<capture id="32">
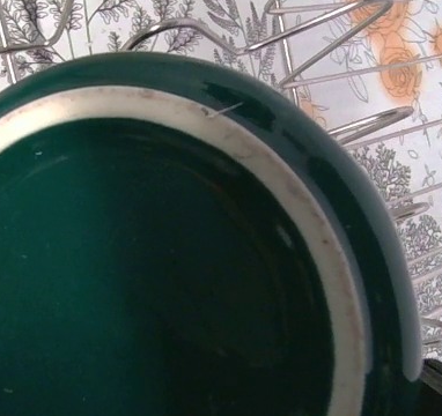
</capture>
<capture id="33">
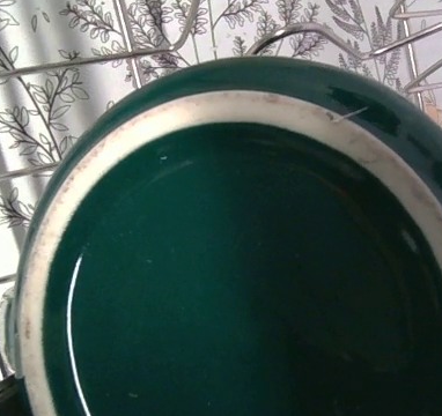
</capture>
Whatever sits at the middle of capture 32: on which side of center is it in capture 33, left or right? Right.
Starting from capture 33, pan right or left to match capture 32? Right.
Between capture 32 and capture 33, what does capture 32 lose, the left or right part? Left.
